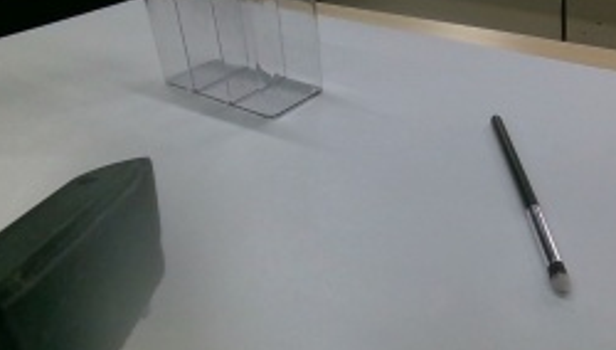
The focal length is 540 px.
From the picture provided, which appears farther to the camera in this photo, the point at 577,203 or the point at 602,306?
the point at 577,203

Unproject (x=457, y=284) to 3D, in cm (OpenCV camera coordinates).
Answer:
(6.5, 4.7, 22.9)

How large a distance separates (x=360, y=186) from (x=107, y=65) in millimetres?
306

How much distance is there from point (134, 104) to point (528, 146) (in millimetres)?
289

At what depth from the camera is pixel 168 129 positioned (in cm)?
38.2

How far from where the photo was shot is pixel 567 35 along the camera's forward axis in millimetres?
1405

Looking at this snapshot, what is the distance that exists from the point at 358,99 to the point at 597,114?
0.166 m

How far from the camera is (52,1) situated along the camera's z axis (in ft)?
3.118

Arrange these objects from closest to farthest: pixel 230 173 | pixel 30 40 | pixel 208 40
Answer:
pixel 230 173, pixel 208 40, pixel 30 40

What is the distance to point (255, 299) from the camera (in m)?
0.238

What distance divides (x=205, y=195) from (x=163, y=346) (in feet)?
0.334

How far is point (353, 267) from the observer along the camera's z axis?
0.809 feet

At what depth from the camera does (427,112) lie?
36.4 cm

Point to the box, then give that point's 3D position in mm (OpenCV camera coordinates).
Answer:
[230,30], at (-51, -96, 359)

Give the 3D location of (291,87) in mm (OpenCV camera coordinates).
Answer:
(-11, -63, 384)

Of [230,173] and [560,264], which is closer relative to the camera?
[560,264]

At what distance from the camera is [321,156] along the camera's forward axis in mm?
330

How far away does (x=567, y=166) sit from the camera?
0.955 feet
